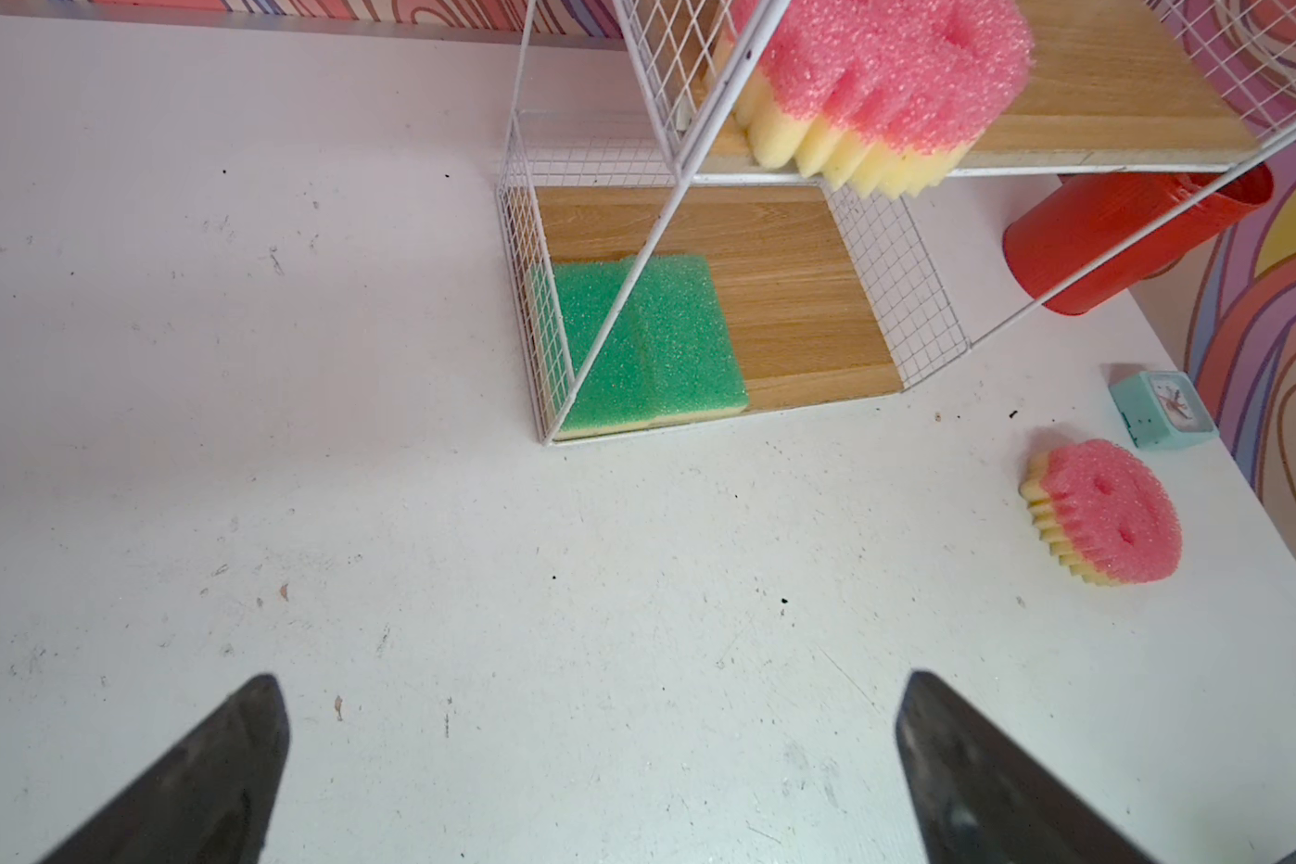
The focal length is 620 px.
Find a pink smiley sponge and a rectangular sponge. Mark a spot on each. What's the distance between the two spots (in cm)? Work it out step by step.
Pink smiley sponge: at (1100, 506), depth ≈ 45.6 cm
Rectangular sponge: at (662, 375), depth ≈ 41.5 cm
Difference in the image plane ≈ 33.9 cm
Depth difference = 45.6 - 41.5 = 4.1 cm
Distance = sqrt(difference in the image plane^2 + depth difference^2) = sqrt(33.9^2 + 4.1^2) = 34.1 cm
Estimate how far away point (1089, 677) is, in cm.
43.6
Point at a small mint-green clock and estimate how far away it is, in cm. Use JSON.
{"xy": [1156, 399], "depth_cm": 53.2}
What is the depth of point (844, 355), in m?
0.485
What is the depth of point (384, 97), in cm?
49.6
